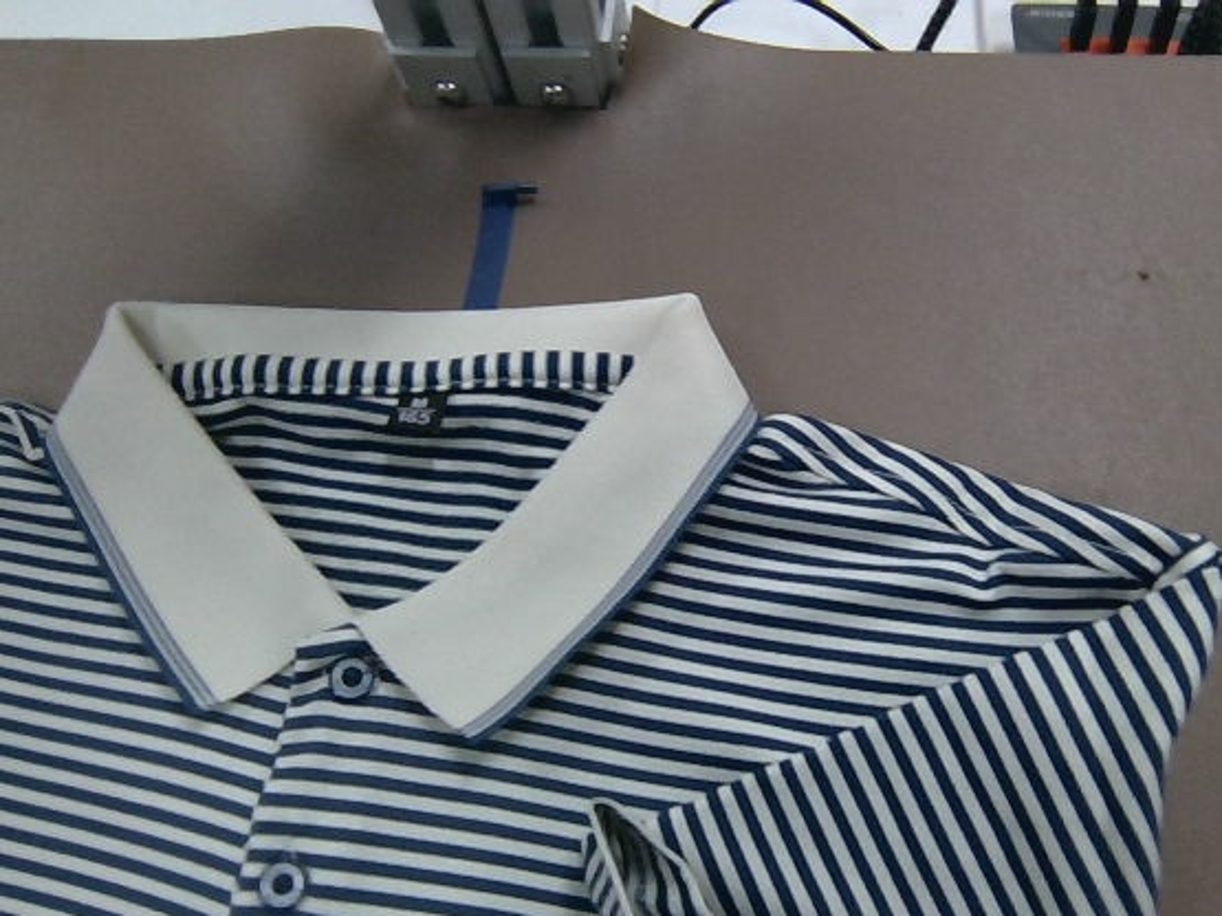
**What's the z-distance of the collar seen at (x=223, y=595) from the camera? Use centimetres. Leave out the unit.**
26.2

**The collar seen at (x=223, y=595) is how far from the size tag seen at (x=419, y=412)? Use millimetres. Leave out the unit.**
68

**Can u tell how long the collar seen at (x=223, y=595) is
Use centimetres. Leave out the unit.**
15.9

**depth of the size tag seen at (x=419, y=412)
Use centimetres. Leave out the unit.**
27.1

